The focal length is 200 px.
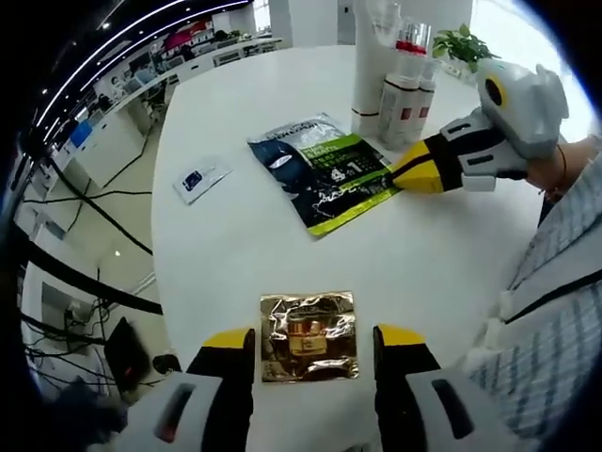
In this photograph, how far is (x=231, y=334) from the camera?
0.309 feet

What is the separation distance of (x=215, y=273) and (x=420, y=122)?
0.851 feet

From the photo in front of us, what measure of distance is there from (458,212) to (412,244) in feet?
0.242

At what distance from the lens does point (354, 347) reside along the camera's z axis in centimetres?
11.0

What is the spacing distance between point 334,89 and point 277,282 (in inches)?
13.56

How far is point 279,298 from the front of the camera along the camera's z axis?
128 mm

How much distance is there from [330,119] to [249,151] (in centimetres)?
11.6

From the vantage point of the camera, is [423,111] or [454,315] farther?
[423,111]

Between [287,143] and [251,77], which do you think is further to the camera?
[251,77]

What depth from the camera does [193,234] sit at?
159mm

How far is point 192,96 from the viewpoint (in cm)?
35.7

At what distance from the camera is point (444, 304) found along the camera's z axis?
11.7cm

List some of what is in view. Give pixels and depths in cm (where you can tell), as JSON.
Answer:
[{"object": "white table", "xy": [235, 254], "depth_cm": 14.7}, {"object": "flat gold sachet", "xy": [308, 336], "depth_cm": 11.5}, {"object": "upright bottles", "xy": [400, 89], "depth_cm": 13.6}, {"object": "small white sachet", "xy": [199, 179], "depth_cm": 19.0}, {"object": "potted plant", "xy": [463, 42]}]

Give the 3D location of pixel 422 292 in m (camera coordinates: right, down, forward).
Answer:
(0.081, 0.039, 0.123)

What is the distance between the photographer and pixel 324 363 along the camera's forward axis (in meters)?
0.106

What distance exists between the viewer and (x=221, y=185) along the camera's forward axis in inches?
7.21

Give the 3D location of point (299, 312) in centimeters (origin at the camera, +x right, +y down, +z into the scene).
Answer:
(-0.7, 4.8, 12.3)
